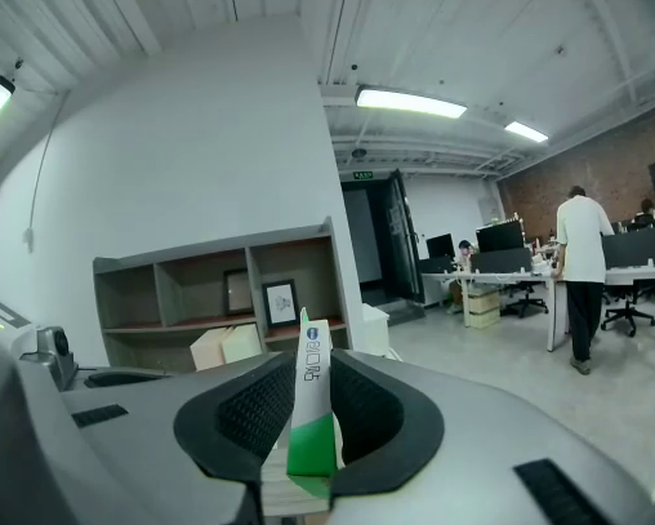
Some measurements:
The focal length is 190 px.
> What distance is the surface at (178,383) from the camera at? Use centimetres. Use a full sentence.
The surface at (178,383) has a depth from the camera of 5.7 cm.
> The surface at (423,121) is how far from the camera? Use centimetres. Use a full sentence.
Measured from the camera, the surface at (423,121) is 214.9 cm away.
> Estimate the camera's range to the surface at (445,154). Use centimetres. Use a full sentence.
Along the camera's viewing axis, the surface at (445,154) is 295.9 cm out.
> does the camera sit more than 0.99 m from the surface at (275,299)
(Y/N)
N
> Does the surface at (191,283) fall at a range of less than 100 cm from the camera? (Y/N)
Y
